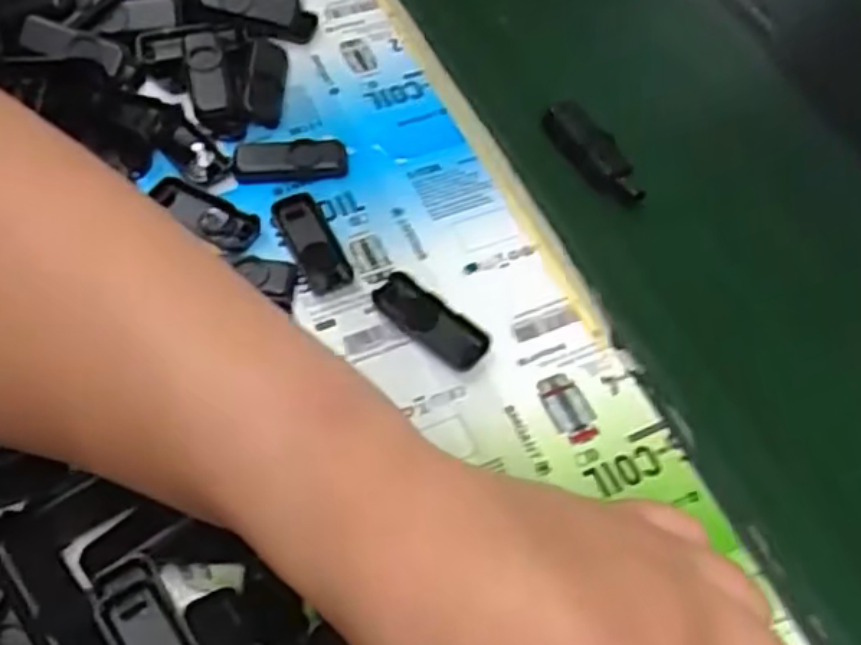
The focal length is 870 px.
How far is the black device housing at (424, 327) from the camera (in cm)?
31.2
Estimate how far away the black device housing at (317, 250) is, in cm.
32.8
